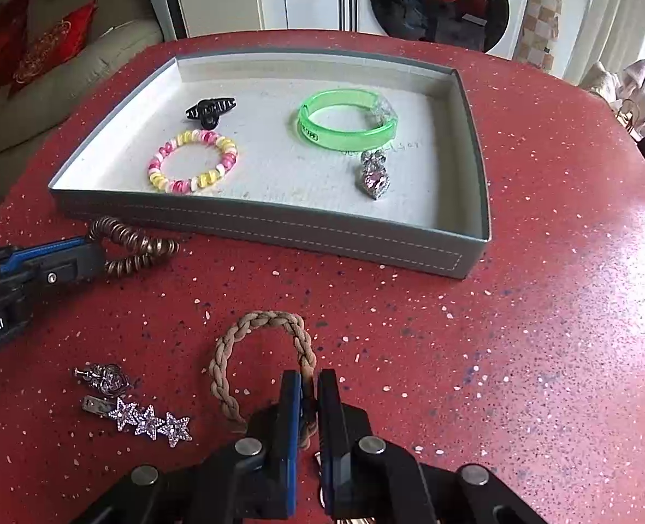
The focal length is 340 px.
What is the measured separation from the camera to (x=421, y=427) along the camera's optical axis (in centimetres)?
13.6

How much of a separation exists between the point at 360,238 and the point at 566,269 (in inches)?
5.74

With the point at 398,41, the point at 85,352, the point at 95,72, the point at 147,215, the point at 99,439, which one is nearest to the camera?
the point at 99,439

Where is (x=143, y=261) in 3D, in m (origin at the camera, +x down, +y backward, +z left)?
(-0.002, -0.176, 0.104)

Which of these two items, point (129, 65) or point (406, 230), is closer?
point (406, 230)

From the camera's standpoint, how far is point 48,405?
135 mm

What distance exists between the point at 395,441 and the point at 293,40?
460 mm

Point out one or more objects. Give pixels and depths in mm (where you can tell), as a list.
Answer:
- silver charm (107, 376): 143 mm
- tan braided bracelet (260, 339)
- star hair clip (145, 420): 129 mm

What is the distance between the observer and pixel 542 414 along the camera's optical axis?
0.441 feet

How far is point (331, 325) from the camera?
0.17 m

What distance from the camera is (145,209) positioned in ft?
0.60

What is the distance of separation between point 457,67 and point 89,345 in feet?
1.50

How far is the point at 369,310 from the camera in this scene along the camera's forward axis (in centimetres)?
16.9

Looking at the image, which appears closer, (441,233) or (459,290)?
(441,233)

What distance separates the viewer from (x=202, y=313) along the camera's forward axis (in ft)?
0.55

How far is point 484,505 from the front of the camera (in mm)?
47

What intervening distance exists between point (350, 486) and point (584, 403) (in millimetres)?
165

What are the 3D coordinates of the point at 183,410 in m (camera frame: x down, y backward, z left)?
(0.070, -0.140, 0.067)
